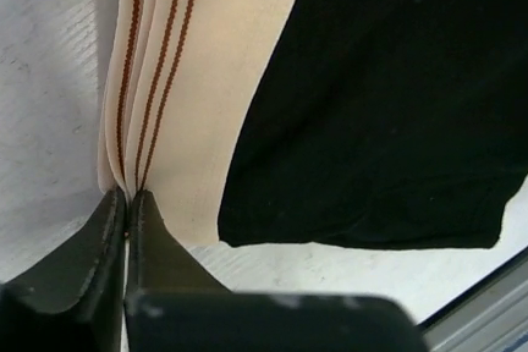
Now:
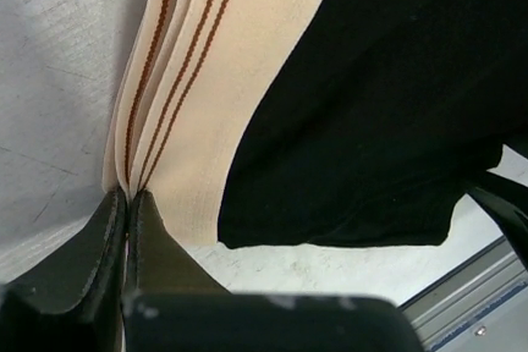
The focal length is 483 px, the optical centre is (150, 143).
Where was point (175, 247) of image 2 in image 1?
on the gripper
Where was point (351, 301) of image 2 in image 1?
on the gripper
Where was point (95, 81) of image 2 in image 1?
out of view
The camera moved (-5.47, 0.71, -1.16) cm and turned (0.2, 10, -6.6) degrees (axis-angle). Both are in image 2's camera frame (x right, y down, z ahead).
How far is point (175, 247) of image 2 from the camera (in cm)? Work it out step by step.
In image 1: it moves with the camera, so can't triangulate
Estimated depth ~ 9.7 cm
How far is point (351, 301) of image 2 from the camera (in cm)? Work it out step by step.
In image 1: it moves with the camera, so can't triangulate
Estimated depth ~ 3.3 cm
